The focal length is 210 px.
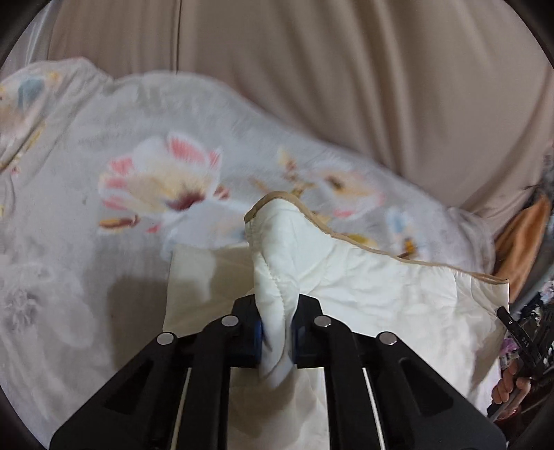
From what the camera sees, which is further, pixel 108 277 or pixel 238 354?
pixel 108 277

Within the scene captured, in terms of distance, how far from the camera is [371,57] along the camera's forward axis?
0.916 feet

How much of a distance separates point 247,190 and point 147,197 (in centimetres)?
14.3

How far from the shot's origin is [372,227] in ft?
1.214

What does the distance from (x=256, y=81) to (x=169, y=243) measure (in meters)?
0.354

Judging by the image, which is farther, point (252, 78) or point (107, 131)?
point (252, 78)

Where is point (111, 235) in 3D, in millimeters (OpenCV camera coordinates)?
(-187, 8, 191)

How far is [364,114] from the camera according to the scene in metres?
0.392

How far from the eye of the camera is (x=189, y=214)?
253 mm

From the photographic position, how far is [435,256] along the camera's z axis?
425 millimetres

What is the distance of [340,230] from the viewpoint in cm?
34.2

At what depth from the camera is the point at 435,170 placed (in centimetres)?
48.5

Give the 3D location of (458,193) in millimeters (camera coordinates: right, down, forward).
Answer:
(636, -120, 536)

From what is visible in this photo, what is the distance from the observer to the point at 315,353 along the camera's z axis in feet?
0.215

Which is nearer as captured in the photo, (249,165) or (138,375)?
(138,375)

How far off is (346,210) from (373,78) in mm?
279

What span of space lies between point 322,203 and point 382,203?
0.156m

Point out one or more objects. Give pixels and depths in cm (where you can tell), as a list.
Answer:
- grey floral blanket (69, 214)
- beige curtain (346, 76): 32.4 cm
- cream quilted garment (374, 287)
